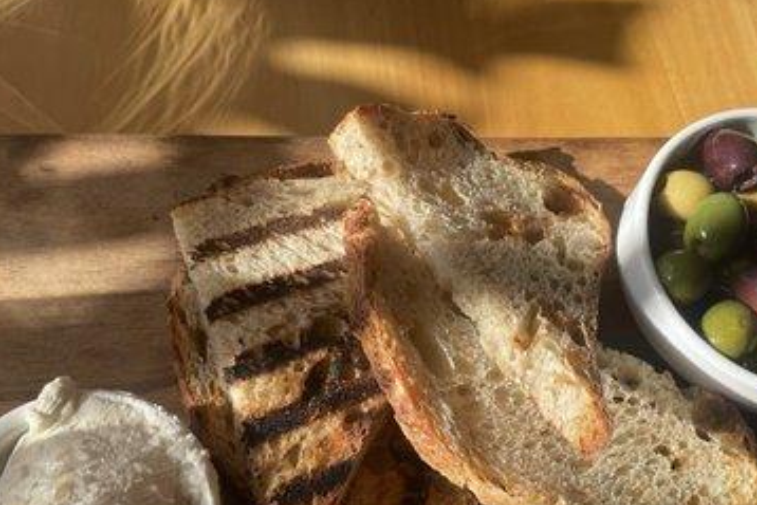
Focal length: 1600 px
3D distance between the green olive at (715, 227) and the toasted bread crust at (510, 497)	10.0cm
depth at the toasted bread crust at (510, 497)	44.9cm
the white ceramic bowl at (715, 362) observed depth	46.7cm
